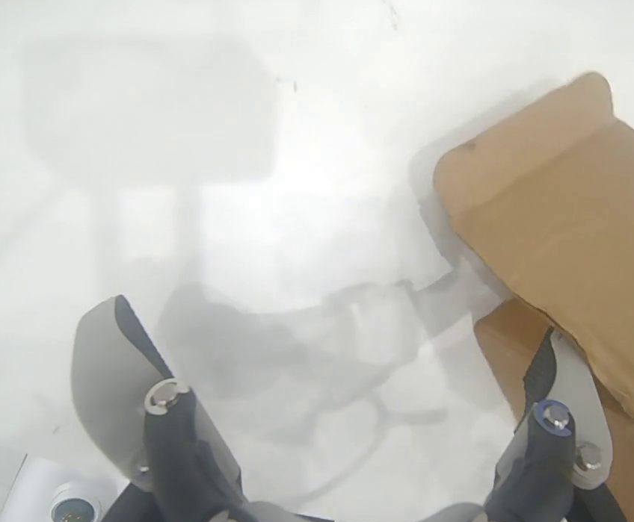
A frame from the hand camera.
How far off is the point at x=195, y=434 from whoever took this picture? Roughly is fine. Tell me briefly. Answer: 8 centimetres from the camera.
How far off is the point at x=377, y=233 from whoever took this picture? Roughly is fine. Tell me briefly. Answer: 14 centimetres from the camera.
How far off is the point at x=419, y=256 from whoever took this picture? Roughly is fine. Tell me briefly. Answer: 14 centimetres from the camera.
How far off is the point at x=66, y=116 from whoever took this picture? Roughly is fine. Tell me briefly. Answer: 12 centimetres from the camera.
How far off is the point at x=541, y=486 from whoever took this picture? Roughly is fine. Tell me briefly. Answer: 6 centimetres from the camera.
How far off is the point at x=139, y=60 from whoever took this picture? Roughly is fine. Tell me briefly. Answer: 12 centimetres from the camera.
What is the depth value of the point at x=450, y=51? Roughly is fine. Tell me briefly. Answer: Roughly 13 centimetres.
